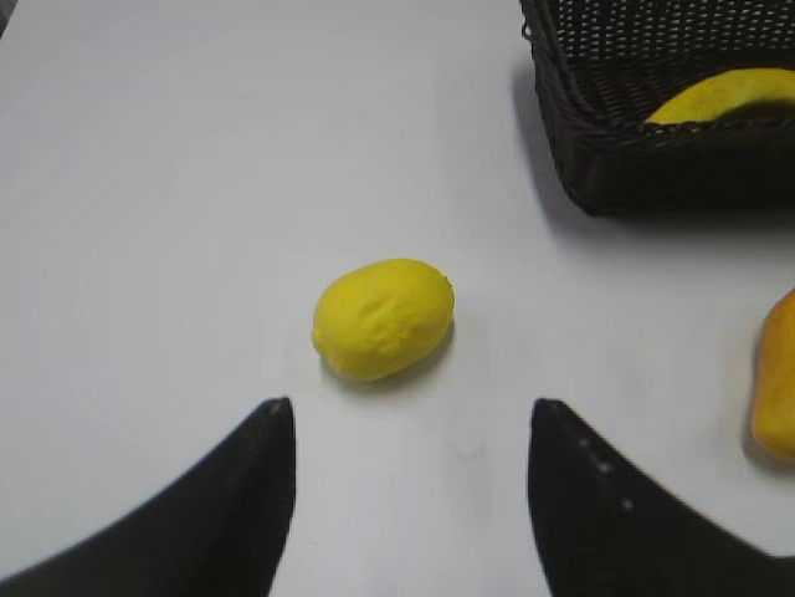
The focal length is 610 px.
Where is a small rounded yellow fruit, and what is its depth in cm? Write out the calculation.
Position in the image: (383, 319)
Edges: (314, 342), (454, 296)
Size in pixels = √((454 − 314)² + (342 − 296)²) = 147 px
True size ≈ 8.4 cm
Depth = focal length × true size / size in pixels = 610 × 8.4 / 147 = 34.9 cm
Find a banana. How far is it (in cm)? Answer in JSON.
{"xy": [726, 97], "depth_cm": 40.7}
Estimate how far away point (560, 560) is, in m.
0.100
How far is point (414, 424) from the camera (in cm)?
34.9
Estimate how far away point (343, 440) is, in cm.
34.4
